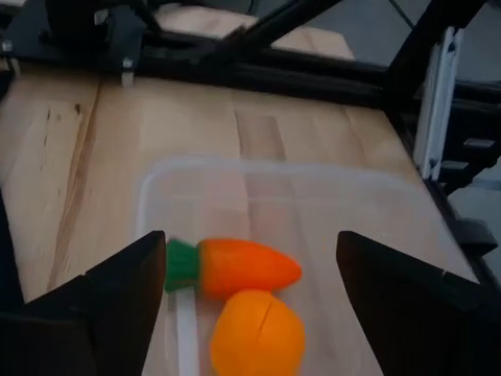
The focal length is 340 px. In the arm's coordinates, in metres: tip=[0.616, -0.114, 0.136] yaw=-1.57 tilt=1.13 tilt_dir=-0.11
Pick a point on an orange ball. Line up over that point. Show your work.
Orange ball: pixel (257, 346)
Going straight down, the gripper lands at: (195, 366)
Error right in the picture: about 0.025 m
Error up in the picture: about -0.001 m
Picture right, in the arm's axes = (cos(yaw), sin(yaw)) = (cos(-1.57), sin(-1.57)) = (0.001, -1.000)
Picture up, in the arm's axes = (-sin(yaw), cos(yaw)) = (1.000, 0.001)
Move = error right * picture right + error up * picture up = 0.025 * (0.001, -1.000) + (-0.001) * (1.000, 0.001) = (-0.001, -0.025) m
New position = tip + move = (0.616, -0.114) + (-0.001, -0.025) = (0.615, -0.139) m
Length of the move = sqrt((-0.001)^2 + (-0.025)^2) = 0.025 m
Already lined up (within 0.02 m)? 0.025 >= 0.02, so no
